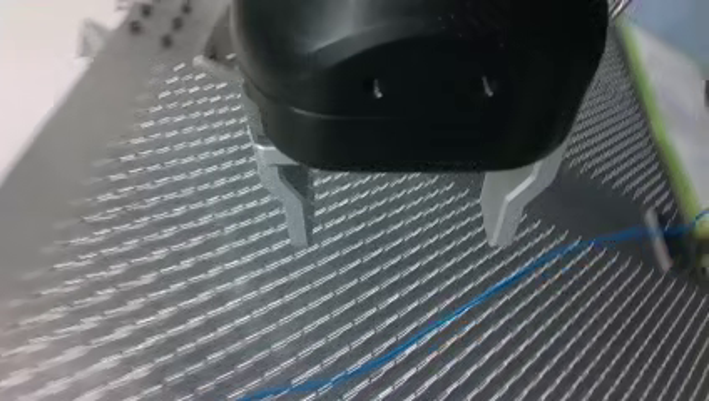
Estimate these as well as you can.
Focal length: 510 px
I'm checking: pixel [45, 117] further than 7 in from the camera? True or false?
true

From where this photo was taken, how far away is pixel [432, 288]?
It's 46.2 cm away.

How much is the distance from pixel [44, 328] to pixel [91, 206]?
Around 9.3 cm.

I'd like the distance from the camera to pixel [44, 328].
It's roughly 30.5 cm from the lens.

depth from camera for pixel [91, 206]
It's 36.1 cm away.

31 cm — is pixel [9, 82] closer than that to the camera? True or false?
false

